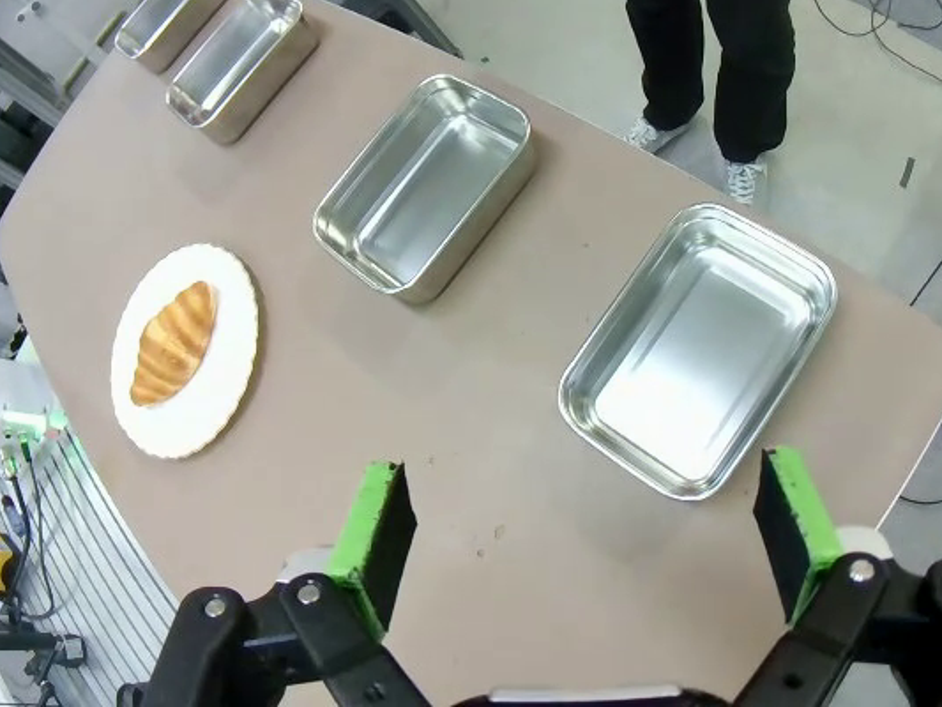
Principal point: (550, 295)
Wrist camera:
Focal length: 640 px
Input: Where is the croissant located with respect to the camera? Answer as x, y, z in cm, with axes x right, y up, z backward.
Output: -35.8, -3.7, -54.3
